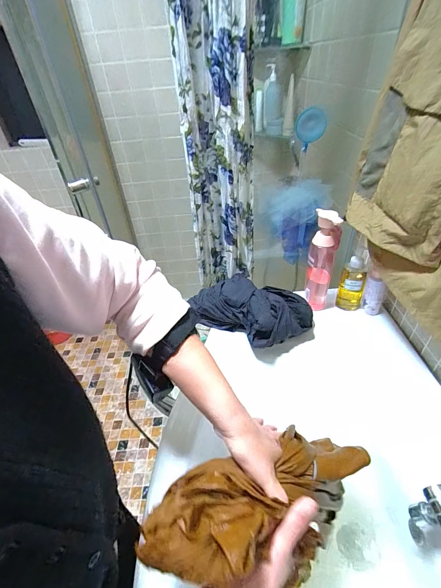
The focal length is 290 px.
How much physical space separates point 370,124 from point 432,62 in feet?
0.44

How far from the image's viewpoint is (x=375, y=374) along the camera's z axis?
629 mm

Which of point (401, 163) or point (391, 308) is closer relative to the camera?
point (401, 163)

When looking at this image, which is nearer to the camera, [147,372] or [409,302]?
[147,372]

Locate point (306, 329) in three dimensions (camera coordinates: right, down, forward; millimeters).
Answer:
(187, 77, 627)

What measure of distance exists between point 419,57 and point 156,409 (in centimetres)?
159.8

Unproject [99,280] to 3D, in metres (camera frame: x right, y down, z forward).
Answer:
(-0.125, -0.014, 0.298)

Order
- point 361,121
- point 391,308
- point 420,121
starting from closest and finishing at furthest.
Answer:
point 420,121 < point 391,308 < point 361,121

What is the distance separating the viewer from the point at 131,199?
1.79 metres

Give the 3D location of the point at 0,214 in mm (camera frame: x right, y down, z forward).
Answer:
(-154, -55, 202)

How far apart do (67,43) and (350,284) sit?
4.360 ft

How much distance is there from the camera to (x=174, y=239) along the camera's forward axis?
199.8 cm

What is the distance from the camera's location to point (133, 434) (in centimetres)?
144.8

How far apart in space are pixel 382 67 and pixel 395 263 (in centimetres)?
53.6

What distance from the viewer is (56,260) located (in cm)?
25.4

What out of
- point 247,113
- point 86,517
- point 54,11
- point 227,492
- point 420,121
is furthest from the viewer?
point 54,11

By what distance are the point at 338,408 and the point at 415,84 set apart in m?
0.58

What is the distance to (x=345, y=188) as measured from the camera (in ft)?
2.88

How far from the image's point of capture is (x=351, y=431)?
1.882ft

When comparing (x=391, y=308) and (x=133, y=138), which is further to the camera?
(x=133, y=138)

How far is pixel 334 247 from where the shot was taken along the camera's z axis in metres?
0.62

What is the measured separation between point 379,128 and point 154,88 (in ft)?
4.59

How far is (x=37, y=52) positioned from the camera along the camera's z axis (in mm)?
749
